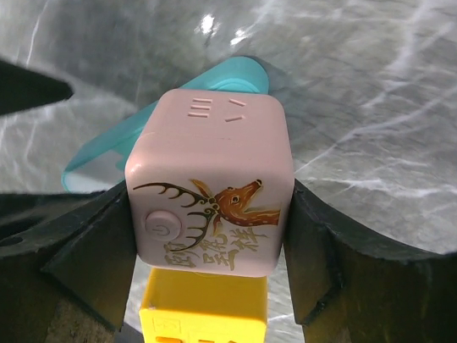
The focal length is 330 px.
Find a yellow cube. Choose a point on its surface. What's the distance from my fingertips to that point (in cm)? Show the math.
Where the fingertips would meet: pixel (211, 179), depth ≈ 14.9 cm
Yellow cube: pixel (204, 309), depth ≈ 14.6 cm
Forward = object depth − fingertip depth = 14.6 − 14.9 = -0.3 cm
Right of the fingertips ≈ -0.3 cm
Down from the fingertips ≈ 5.7 cm
Distance = √(forward² + right² + down²) = √((-0.3)² + (-0.3)² + 5.7²) = 5.7 cm
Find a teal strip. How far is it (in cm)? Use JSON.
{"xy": [115, 144], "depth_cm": 17.7}
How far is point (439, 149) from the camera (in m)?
0.161
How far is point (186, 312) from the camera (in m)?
0.146
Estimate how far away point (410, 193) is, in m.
0.178
